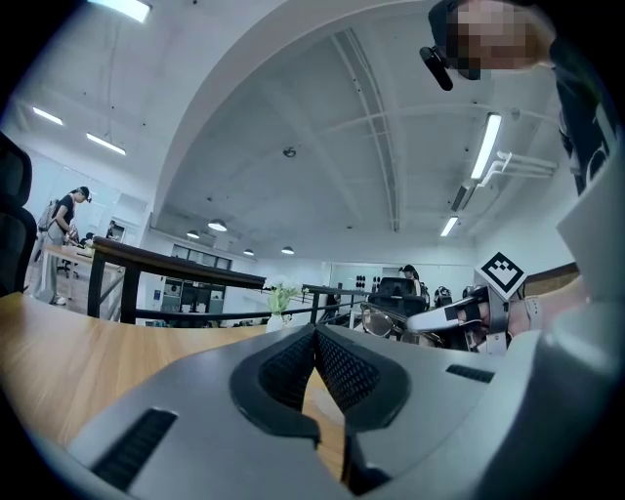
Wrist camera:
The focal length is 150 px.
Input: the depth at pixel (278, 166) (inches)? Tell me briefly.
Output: Looking through the camera, pixel (278, 166) is about 121 in away.
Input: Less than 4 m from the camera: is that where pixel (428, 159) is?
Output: Yes
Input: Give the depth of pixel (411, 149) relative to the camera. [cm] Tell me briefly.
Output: The z-distance from the camera to pixel (411, 149) is 212 cm.
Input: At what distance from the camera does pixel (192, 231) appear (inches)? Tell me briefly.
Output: The range from the camera to pixel (192, 231) is 197 in.
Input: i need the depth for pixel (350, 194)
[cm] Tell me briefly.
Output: From where the picture was taken, pixel (350, 194) is about 379 cm away.
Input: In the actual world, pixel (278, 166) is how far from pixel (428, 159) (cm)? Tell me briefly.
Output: The 3D distance between pixel (278, 166) and pixel (428, 159) comes to 318 cm.
